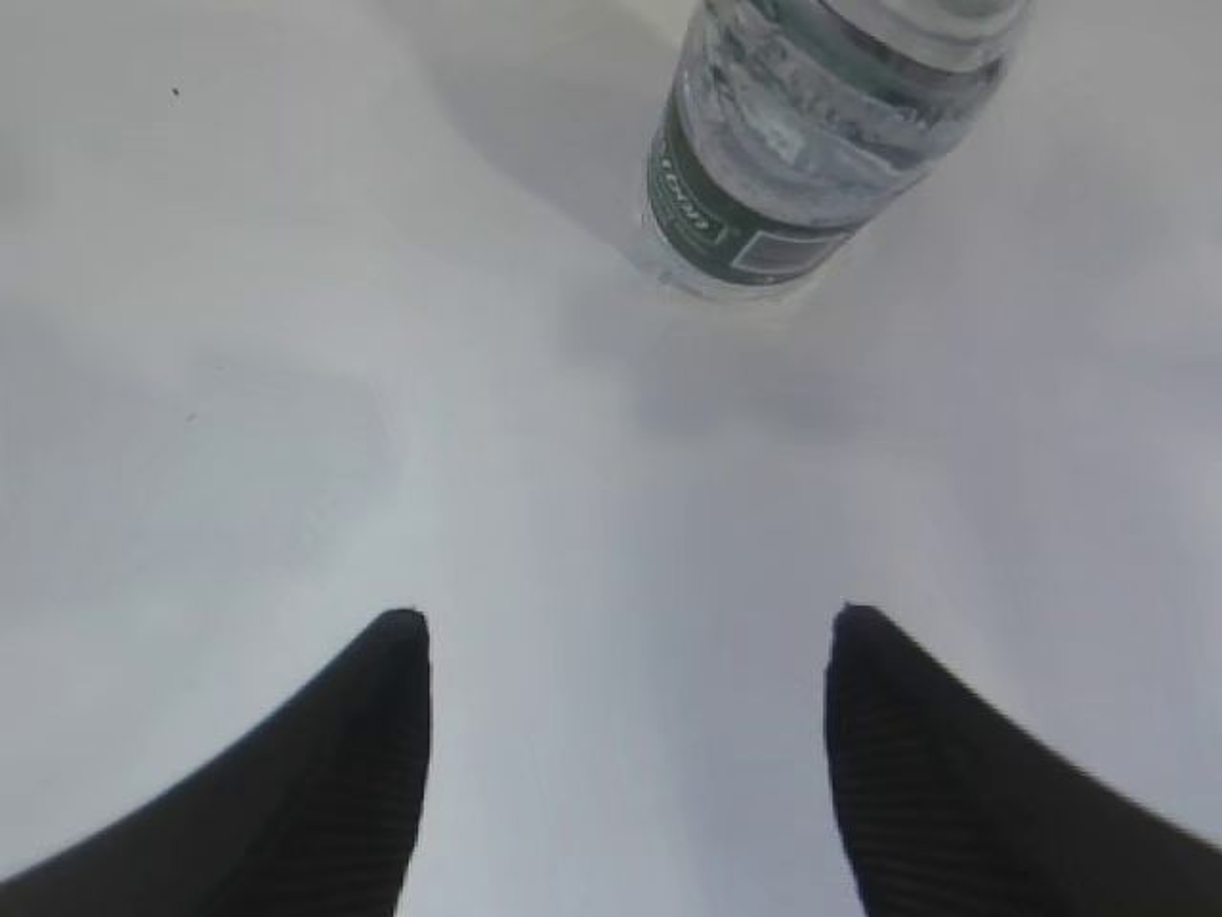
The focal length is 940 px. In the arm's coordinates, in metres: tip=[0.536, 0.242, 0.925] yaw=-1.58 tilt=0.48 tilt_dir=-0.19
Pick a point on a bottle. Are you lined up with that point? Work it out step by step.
Bottle: pixel (812, 109)
Going straight down, the gripper lands at: (573, 592)
Offset right in the picture ≈ 0.034 m
Offset up in the picture ≈ 0.091 m
Picture right, in the arm's axes = (cos(yaw), sin(yaw)) = (cos(-1.58), sin(-1.58)) = (-0.009, -1.000)
Picture up, in the arm's axes = (-sin(yaw), cos(yaw)) = (1.000, -0.009)
Move = offset right × picture right + offset up × picture up = 0.034 × (-0.009, -1.000) + 0.091 × (1.000, -0.009) = (0.091, -0.035) m
Target = tip + move = (0.536, 0.242) + (0.091, -0.035) = (0.627, 0.207) m
Distance to move = √(0.091² + (-0.035)²) = 0.097 m
Lined up (within 0.02 m)? 0.097 ≥ 0.02, so no
